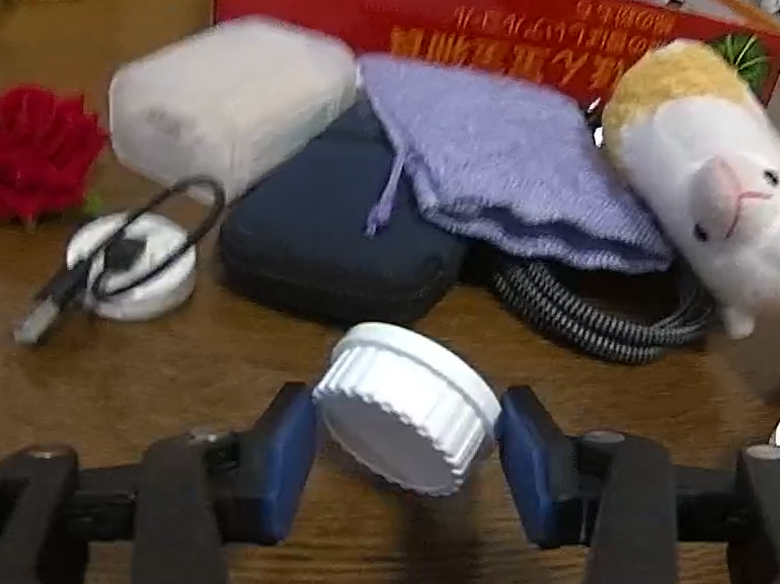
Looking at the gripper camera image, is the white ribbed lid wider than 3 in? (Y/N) N
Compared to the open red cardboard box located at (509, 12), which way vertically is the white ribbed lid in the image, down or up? down
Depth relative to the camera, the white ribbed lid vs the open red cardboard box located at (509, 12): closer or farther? closer
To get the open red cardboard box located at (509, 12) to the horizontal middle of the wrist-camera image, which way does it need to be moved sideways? left
